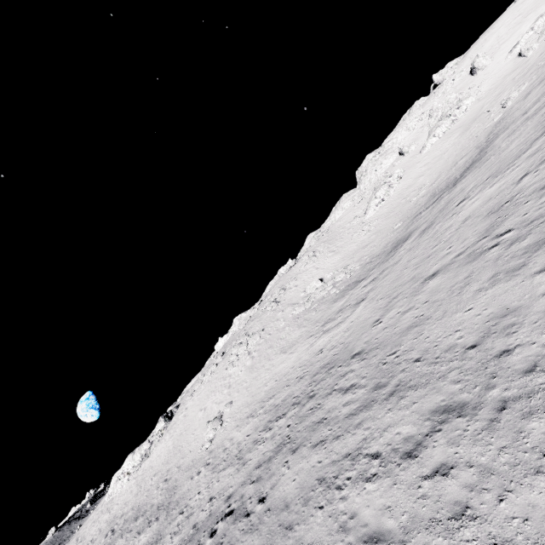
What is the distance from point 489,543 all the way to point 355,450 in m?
5.03

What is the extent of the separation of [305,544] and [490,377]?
7.64 meters

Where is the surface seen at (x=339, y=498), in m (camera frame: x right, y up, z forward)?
(2.17, -7.32, 8.83)

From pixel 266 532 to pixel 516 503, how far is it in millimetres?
8793

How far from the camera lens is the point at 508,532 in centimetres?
518

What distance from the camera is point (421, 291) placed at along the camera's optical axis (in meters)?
16.1

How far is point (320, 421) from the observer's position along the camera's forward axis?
13750 millimetres

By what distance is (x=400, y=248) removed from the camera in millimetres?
27219

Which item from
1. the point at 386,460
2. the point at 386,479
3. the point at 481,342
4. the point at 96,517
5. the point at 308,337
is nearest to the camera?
the point at 386,479

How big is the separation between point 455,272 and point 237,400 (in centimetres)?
2527

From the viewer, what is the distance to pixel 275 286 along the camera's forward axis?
55.4 metres

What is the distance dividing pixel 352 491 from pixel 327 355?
39.2ft

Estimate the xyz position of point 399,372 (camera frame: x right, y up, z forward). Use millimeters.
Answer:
(5464, -4294, 11695)

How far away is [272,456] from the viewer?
15.1 m

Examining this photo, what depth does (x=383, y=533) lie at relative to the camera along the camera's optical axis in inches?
271

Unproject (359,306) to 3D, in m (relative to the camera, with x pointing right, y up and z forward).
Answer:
(7.43, -2.93, 23.19)

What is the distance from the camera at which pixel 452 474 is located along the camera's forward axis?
22.2 ft

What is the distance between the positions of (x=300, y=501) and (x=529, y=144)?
26706 millimetres

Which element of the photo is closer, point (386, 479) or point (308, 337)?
point (386, 479)

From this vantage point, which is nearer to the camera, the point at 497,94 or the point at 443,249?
the point at 443,249

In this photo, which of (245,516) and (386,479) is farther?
(245,516)

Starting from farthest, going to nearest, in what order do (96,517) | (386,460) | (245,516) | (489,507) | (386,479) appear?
1. (96,517)
2. (245,516)
3. (386,460)
4. (386,479)
5. (489,507)

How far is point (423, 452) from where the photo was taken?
7867 millimetres
